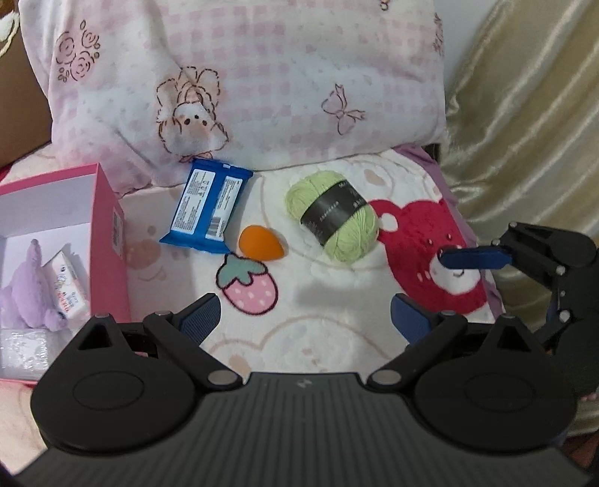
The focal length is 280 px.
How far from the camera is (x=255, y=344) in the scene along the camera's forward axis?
0.282 metres

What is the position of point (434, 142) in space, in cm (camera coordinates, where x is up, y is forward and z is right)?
(18.4, 51.3, 27.4)

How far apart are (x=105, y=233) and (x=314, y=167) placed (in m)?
0.304

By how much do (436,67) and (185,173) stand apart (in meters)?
0.443

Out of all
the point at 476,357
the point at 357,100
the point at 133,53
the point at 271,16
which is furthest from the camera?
the point at 357,100

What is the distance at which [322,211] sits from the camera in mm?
320

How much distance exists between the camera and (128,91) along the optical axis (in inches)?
10.02

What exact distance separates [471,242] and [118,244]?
523 millimetres

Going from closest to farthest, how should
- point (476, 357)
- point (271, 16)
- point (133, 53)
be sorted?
1. point (476, 357)
2. point (133, 53)
3. point (271, 16)

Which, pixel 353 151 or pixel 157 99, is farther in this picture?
pixel 353 151

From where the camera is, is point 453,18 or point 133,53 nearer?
point 133,53

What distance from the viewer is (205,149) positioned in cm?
33.6

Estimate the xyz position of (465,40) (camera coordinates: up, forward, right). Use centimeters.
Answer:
(52.6, 53.9, 45.0)

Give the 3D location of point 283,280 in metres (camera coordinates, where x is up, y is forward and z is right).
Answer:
(-0.058, 0.326, -0.022)

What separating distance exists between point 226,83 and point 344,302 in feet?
1.003

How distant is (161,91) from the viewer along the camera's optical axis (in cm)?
26.9

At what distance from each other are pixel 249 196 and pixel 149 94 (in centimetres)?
18.7

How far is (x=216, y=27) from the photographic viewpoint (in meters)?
0.259

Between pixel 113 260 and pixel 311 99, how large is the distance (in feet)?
1.017

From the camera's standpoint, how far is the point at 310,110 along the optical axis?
35.5 cm

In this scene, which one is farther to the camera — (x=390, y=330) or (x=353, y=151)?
(x=353, y=151)

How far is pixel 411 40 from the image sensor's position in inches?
13.31

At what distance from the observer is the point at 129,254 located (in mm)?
291
